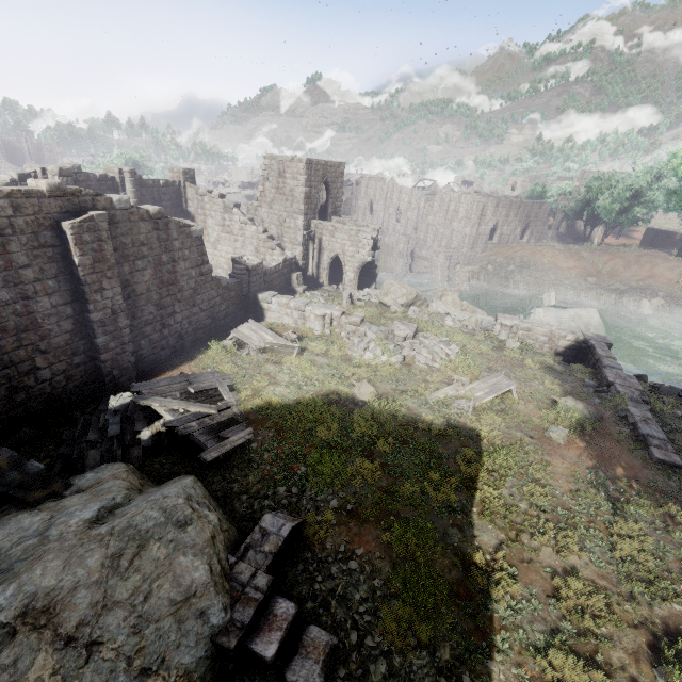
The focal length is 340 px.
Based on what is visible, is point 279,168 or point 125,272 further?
point 279,168

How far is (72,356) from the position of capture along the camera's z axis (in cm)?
1210

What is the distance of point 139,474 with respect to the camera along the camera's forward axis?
9094 mm

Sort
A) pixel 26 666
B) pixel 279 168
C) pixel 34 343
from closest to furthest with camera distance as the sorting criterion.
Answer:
pixel 26 666 < pixel 34 343 < pixel 279 168

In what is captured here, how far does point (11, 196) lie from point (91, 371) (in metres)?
6.19

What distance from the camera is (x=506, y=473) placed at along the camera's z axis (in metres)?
10.4

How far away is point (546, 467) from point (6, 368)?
16.9 m

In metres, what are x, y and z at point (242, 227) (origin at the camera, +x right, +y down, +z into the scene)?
(-7.23, -8.33, 25.02)

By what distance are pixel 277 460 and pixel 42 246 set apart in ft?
31.9

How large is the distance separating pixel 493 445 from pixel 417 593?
552cm

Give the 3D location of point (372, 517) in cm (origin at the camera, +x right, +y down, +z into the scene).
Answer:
(82, 461, 892)

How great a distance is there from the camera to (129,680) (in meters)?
5.12

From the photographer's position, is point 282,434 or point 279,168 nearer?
point 282,434

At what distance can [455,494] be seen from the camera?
31.7 feet

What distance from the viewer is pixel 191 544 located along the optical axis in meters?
6.59

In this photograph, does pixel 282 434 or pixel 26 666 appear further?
pixel 282 434

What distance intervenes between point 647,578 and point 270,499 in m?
9.08

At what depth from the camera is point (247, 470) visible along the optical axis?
33.6 feet

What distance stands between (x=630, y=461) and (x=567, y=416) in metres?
2.15

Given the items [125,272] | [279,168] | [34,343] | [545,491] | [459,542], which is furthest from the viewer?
[279,168]

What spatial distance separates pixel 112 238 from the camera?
12.3 m

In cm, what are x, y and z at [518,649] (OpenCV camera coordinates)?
(336, 583, 645)

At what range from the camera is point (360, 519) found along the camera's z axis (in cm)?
885
